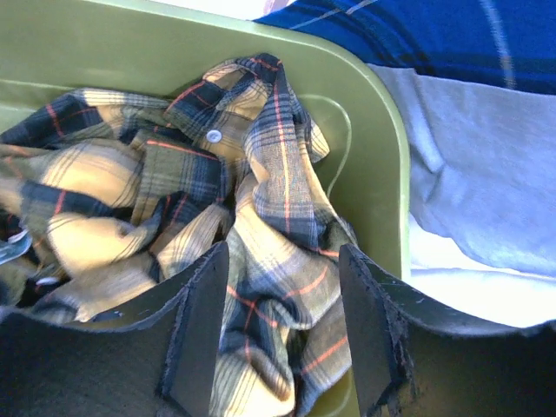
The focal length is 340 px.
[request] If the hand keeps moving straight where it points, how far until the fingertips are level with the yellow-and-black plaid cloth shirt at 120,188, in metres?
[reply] ~0.071 metres
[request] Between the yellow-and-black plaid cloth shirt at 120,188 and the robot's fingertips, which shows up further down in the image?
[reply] The robot's fingertips
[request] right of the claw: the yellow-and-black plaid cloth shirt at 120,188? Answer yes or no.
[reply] No
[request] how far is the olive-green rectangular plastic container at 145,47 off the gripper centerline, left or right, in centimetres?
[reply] Left: 8.8 centimetres
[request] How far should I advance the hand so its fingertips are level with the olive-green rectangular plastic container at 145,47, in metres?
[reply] ~0.131 metres
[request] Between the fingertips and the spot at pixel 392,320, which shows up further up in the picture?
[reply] The fingertips
